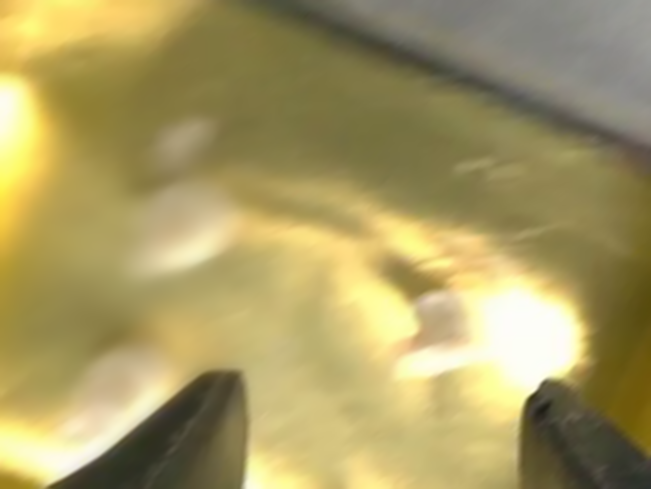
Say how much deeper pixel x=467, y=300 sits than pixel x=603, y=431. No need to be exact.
14 centimetres behind.
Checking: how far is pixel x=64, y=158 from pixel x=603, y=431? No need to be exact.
Close to 18 centimetres.
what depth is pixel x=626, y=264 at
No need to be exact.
Pixel x=626, y=264 sits about 26 centimetres away.
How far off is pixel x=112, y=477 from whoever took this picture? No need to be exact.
11 centimetres or so.
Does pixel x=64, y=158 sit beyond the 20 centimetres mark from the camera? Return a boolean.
True
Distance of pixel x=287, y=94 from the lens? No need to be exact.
I'd say 26 centimetres.
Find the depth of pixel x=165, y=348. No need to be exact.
Depth: 27 centimetres.
